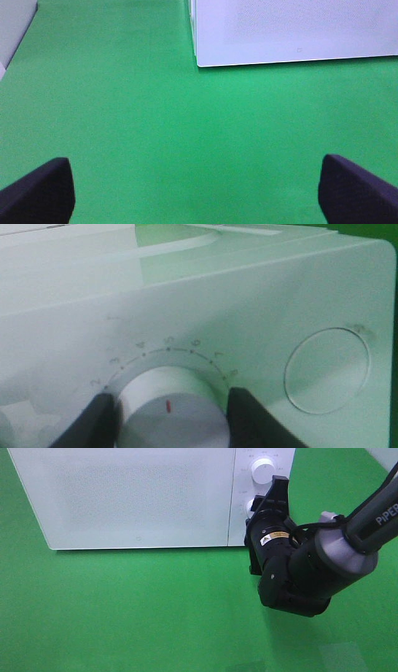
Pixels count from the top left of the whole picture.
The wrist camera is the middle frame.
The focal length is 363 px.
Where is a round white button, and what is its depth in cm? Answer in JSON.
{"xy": [327, 369], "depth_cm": 13.5}
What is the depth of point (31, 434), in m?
0.114
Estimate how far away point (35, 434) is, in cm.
11.4
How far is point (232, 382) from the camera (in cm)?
12.5
